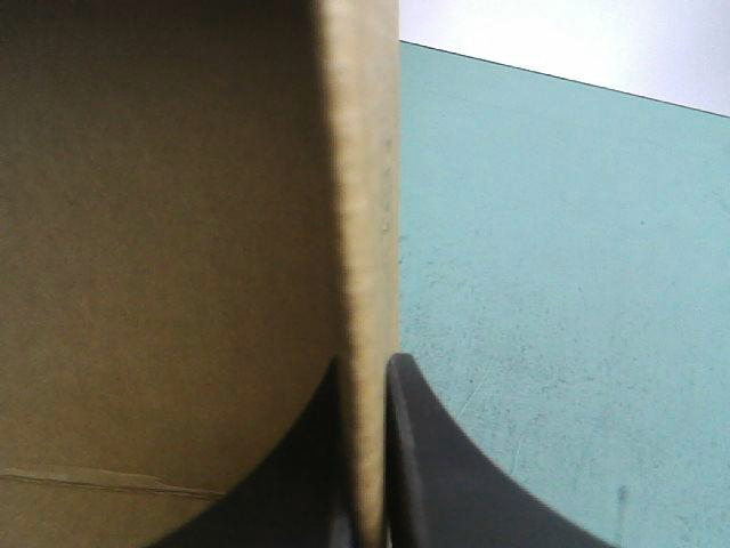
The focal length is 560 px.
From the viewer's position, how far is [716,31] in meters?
0.586

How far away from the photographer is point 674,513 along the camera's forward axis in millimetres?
375

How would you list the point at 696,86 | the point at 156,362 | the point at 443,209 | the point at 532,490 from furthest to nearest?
the point at 696,86, the point at 443,209, the point at 532,490, the point at 156,362

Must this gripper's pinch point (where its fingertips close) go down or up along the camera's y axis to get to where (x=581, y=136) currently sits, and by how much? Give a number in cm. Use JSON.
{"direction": "up", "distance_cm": 13.3}

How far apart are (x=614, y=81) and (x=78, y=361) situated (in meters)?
0.530

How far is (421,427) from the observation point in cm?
8.8

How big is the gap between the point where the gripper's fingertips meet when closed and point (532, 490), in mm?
305

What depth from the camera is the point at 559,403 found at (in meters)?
0.403

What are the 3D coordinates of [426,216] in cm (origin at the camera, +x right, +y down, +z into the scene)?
(5.1, -2.6, 46.6)

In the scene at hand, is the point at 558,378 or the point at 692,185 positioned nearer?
the point at 558,378

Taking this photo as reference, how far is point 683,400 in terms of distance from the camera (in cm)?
41.0

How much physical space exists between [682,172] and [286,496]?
1.740 feet

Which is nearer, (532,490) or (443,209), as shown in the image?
(532,490)

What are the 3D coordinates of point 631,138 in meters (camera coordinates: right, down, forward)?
(0.243, -0.099, 0.517)

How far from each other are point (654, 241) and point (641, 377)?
0.119 m

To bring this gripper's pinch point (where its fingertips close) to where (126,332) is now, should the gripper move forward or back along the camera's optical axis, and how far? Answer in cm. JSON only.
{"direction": "forward", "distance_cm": 5.4}

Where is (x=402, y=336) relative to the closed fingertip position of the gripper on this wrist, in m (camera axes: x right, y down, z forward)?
(0.027, 0.034, 0.297)

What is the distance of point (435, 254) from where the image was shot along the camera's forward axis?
0.451 metres

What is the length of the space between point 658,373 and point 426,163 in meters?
0.243

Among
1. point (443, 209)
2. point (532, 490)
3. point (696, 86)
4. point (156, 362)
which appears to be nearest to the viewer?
point (156, 362)

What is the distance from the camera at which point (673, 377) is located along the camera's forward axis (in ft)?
1.368

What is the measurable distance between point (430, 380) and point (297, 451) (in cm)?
33.5

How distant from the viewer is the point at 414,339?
41.8 centimetres

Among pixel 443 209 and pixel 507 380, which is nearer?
pixel 507 380

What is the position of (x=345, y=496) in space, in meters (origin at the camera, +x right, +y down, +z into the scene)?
(-0.002, 0.031, 0.070)

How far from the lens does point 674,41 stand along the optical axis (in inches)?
22.63

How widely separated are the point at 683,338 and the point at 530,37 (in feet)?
1.043
